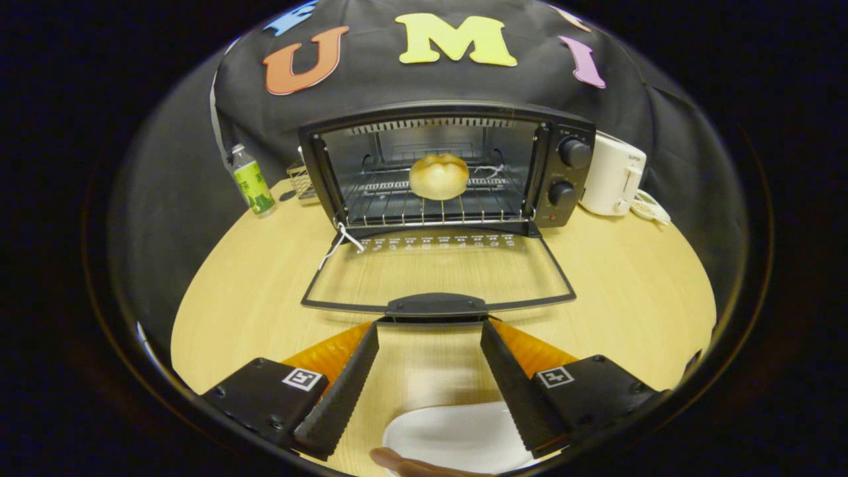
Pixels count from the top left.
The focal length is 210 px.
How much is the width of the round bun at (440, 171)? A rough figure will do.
6 cm

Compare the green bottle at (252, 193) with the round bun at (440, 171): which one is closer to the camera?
the round bun

